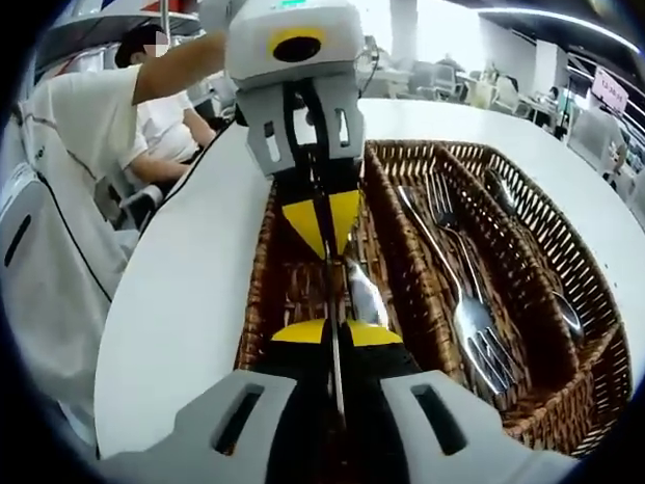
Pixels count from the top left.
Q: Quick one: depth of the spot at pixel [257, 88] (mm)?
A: About 115 mm from the camera.
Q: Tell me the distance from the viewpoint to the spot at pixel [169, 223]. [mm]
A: 227 mm from the camera.
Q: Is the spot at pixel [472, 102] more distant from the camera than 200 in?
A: no
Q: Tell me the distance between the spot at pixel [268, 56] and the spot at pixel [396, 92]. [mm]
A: Around 2641 mm.
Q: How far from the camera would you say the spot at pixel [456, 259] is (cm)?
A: Depth: 15.2 cm.
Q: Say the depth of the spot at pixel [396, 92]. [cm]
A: That's 199.0 cm.
